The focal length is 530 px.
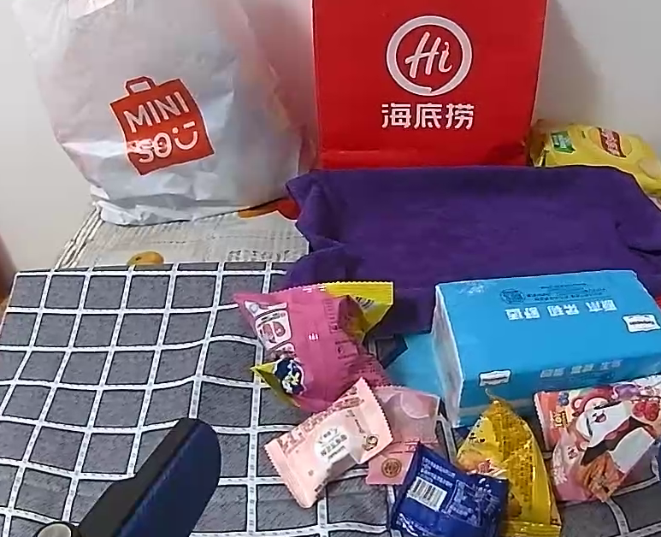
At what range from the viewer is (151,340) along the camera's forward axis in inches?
15.99

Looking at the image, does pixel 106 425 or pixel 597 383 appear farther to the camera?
pixel 106 425

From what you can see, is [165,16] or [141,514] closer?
[141,514]

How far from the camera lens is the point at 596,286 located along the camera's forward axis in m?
0.331

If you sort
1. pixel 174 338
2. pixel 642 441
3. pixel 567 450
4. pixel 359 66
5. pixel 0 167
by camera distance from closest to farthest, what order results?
pixel 642 441 → pixel 567 450 → pixel 174 338 → pixel 359 66 → pixel 0 167

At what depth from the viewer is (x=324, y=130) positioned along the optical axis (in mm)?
541

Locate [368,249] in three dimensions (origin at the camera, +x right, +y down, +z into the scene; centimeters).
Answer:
(3.5, -1.7, 47.8)

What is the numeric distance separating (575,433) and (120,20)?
0.469 m

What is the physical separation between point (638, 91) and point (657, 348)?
1.548 feet

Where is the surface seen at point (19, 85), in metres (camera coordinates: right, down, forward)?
(-0.441, -0.242, 0.602)

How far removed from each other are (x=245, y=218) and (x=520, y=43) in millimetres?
332

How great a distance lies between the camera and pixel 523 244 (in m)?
0.467

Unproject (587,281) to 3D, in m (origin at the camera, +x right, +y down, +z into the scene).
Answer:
(0.179, 0.009, 0.338)

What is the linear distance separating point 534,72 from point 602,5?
191 millimetres

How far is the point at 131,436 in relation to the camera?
13.08 inches

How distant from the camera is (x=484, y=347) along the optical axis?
0.303m

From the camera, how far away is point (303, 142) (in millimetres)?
583

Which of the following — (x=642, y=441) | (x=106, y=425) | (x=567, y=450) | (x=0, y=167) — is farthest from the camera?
(x=0, y=167)

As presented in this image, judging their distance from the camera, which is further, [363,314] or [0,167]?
[0,167]

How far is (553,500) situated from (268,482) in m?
0.168

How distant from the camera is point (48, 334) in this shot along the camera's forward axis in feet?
1.356

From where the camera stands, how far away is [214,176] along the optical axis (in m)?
0.524

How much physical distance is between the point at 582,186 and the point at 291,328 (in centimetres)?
37.9
